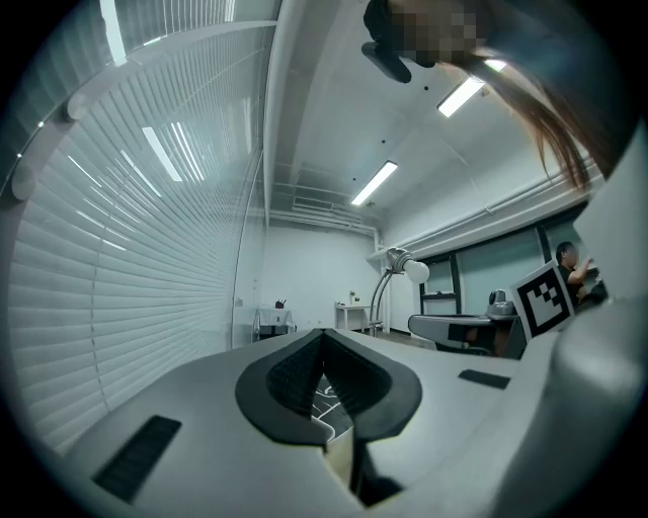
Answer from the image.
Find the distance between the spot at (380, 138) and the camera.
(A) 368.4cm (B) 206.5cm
B

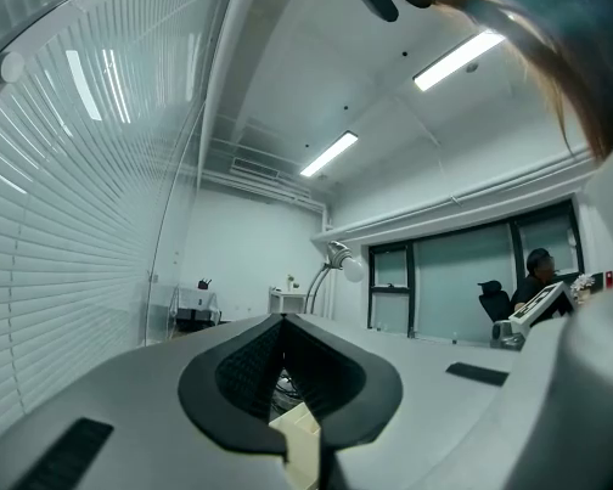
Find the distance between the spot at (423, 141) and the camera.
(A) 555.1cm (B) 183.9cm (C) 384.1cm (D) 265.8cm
D

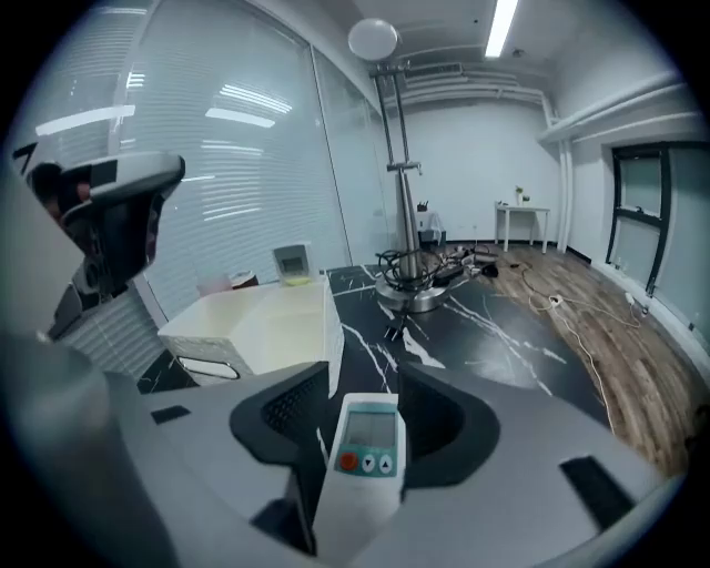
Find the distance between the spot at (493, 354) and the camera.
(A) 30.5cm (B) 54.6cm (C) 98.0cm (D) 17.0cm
D

